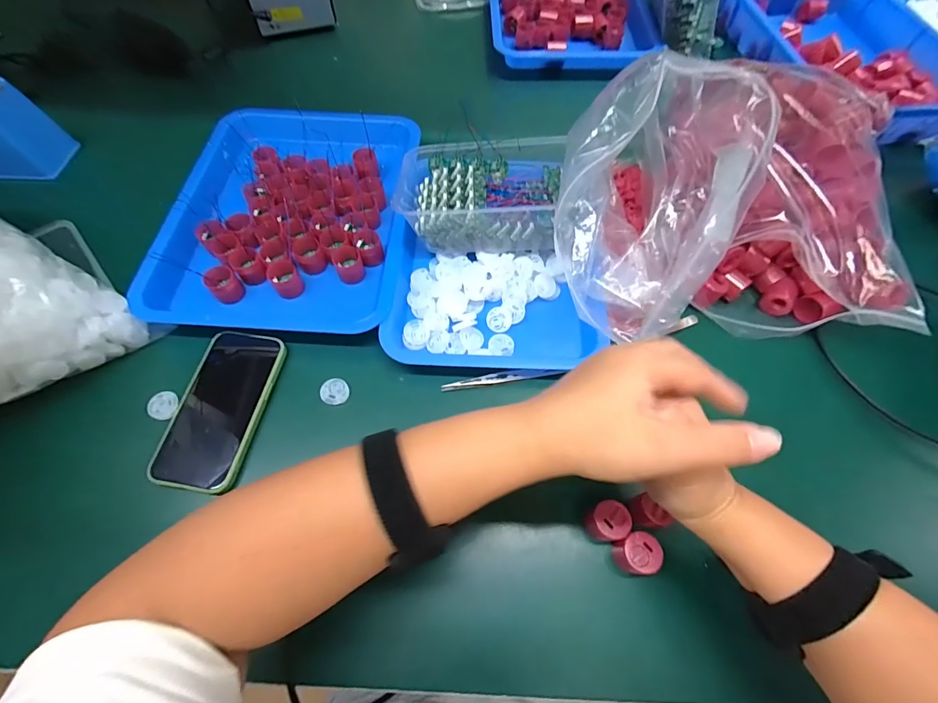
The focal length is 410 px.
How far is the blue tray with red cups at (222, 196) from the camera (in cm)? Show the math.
Opposite edges: (128, 288), (395, 288)
Physical span ≈ 30.4 cm
Span in the image = 395 - 128 = 267 px
Depth = focal length * physical span / span in the image = 410 * 30.4 / 267 = 46.7 cm
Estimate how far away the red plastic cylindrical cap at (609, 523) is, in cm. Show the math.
Opposite edges: (585, 521), (632, 521)
Physical span ≈ 3.9 cm
Span in the image = 632 - 585 = 47 px
Depth = focal length * physical span / span in the image = 410 * 3.9 / 47 = 34.0 cm
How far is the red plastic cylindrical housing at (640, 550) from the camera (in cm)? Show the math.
Opposite edges: (611, 553), (664, 553)
Physical span ≈ 4.2 cm
Span in the image = 664 - 611 = 53 px
Depth = focal length * physical span / span in the image = 410 * 4.2 / 53 = 32.5 cm
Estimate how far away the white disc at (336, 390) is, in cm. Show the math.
Opposite edges: (319, 392), (350, 392)
Physical span ≈ 3.0 cm
Span in the image = 350 - 319 = 31 px
Depth = focal length * physical span / span in the image = 410 * 3.0 / 31 = 39.7 cm
